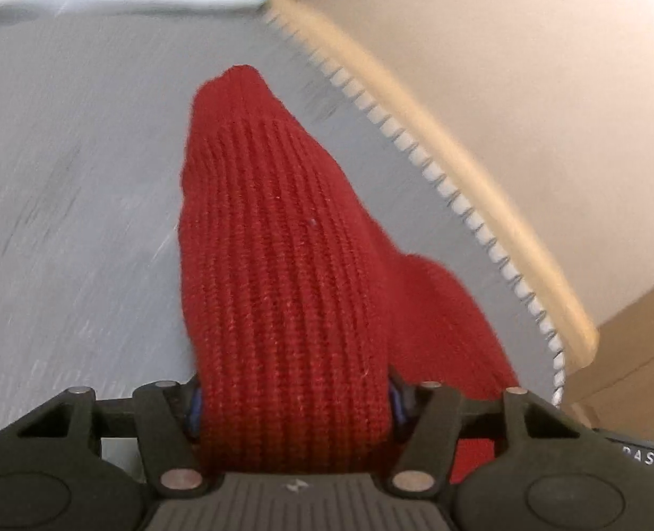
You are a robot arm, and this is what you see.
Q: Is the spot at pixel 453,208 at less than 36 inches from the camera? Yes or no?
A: yes
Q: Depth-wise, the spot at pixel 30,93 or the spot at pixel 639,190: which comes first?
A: spot at pixel 30,93
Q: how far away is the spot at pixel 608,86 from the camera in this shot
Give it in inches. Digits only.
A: 25.8
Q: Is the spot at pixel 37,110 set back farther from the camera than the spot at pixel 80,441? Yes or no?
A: yes
